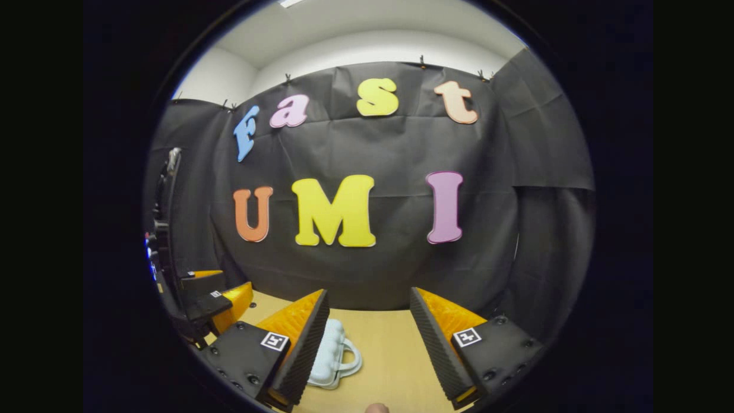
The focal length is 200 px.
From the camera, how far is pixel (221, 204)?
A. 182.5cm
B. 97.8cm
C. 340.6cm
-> B. 97.8cm
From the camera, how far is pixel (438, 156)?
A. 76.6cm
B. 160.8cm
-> A. 76.6cm
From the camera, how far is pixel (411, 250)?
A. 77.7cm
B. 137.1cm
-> A. 77.7cm
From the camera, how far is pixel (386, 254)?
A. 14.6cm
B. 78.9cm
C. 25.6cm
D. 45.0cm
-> B. 78.9cm
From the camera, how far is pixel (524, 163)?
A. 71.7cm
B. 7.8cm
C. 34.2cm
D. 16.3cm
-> A. 71.7cm
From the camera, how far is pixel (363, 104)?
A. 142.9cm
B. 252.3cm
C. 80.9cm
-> C. 80.9cm
